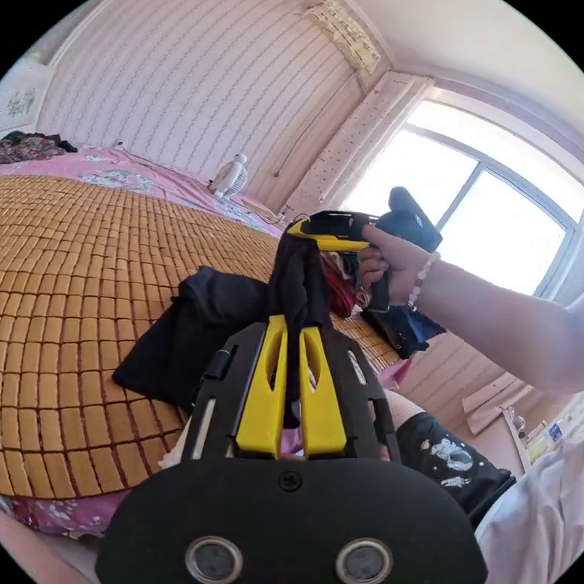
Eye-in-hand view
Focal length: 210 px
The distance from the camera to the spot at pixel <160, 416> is 190 millimeters.
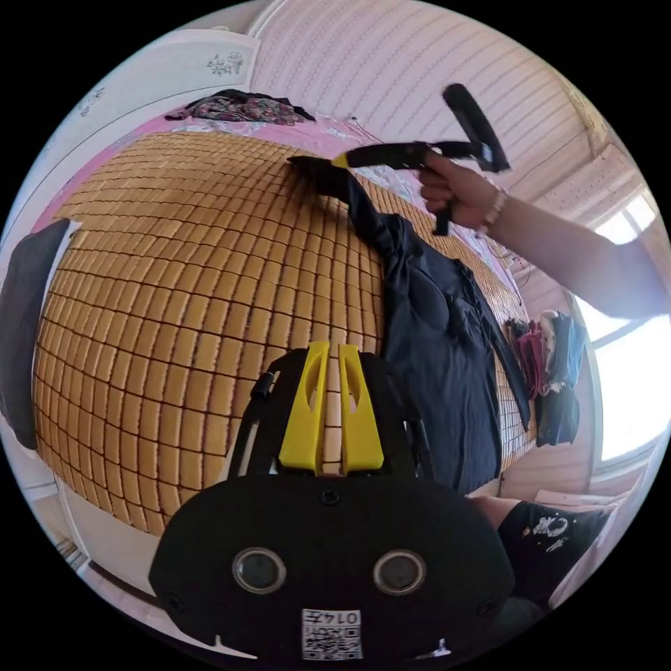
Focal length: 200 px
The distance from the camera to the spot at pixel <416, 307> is 355 millimeters.
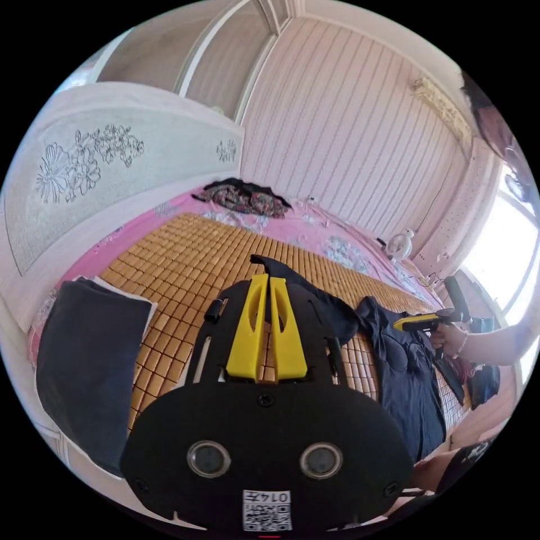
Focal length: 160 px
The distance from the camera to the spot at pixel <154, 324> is 312 millimeters.
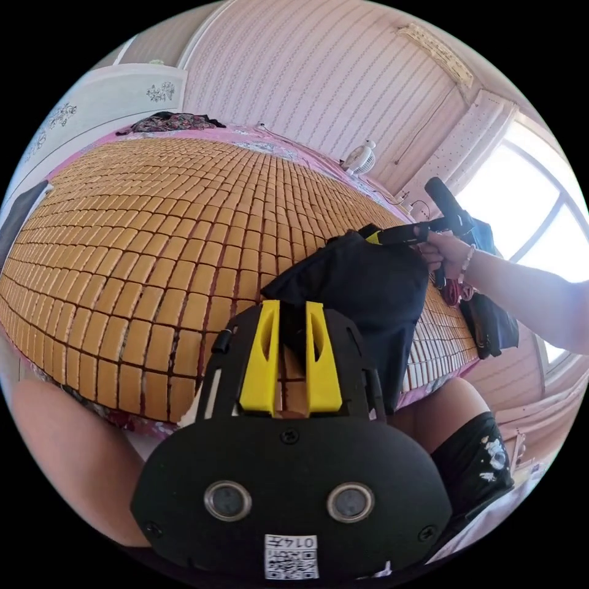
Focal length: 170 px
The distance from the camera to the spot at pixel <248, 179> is 414 millimeters.
